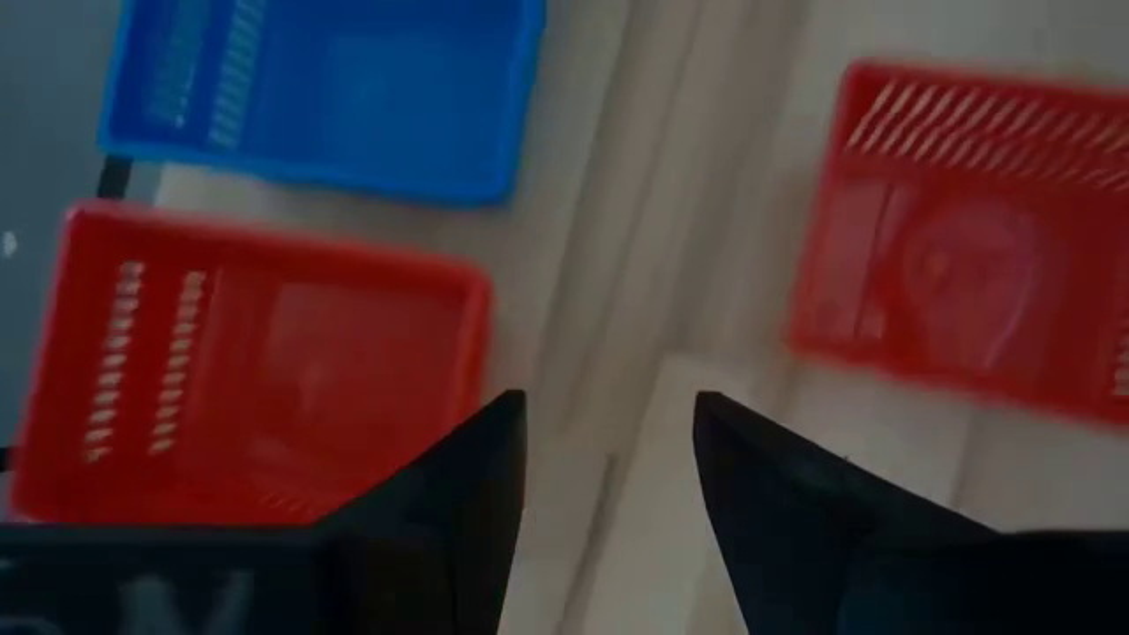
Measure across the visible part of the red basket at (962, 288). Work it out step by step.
True size ≈ 13.0 cm
Edges: (957, 386), (1000, 80)
Size in the image = √((1000 − 957)² + (386 − 80)²) = 309 px
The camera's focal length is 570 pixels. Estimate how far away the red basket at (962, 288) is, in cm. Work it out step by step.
Depth = focal length × true size ÷ size in the image = 570 × 13.0 ÷ 309 = 24.0 cm
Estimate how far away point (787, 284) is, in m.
0.27
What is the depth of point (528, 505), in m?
0.28
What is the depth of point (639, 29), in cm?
28.4
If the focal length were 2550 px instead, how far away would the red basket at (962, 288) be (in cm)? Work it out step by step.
Depth = focal length × true size ÷ size in the image = 2550 × 13.0 ÷ 309 = 107.3 cm
